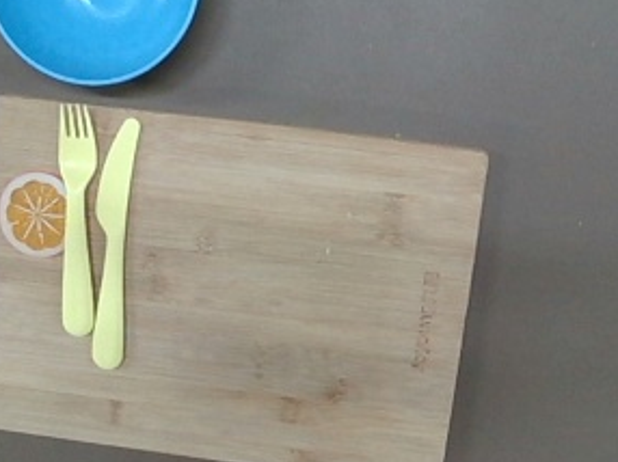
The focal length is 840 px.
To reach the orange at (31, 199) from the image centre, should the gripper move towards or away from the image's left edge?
Towards.
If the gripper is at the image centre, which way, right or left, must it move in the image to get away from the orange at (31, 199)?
Right.
